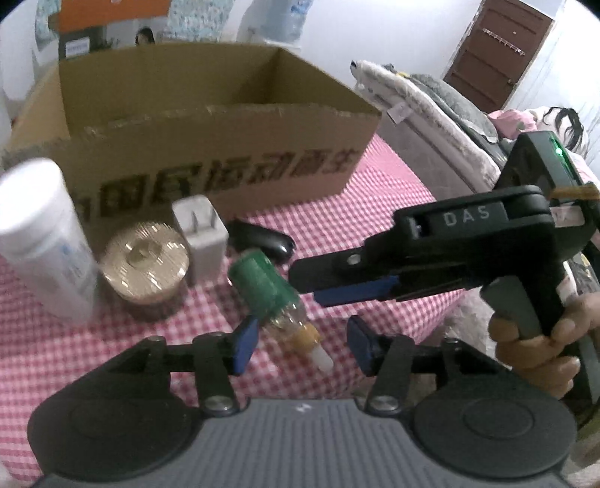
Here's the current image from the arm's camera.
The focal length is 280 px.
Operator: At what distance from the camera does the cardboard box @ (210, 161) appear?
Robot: Approximately 18.2cm.
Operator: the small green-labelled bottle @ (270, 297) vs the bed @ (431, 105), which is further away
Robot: I think the bed.
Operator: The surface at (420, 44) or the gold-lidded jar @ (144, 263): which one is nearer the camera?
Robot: The gold-lidded jar @ (144, 263), by the look of it.
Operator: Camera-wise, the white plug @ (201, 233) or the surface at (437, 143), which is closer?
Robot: The nearer one is the white plug @ (201, 233).
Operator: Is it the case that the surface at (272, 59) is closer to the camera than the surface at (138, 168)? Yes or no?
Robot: no
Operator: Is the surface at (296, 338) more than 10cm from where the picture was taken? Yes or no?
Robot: yes
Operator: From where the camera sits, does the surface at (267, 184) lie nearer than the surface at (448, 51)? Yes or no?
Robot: yes
